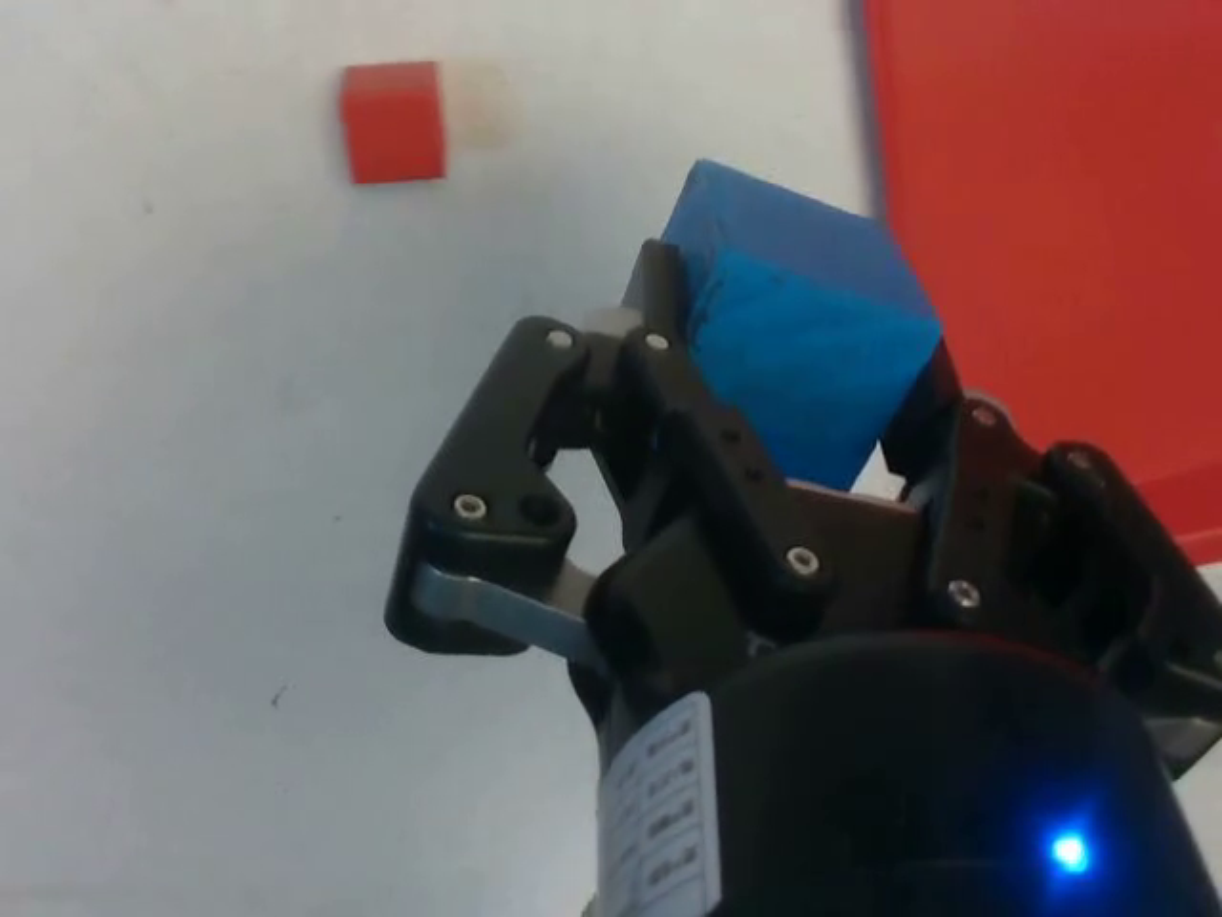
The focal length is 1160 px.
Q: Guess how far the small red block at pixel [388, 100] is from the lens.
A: Approx. 35.4 cm
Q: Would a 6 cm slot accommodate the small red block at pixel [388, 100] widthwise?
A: Yes
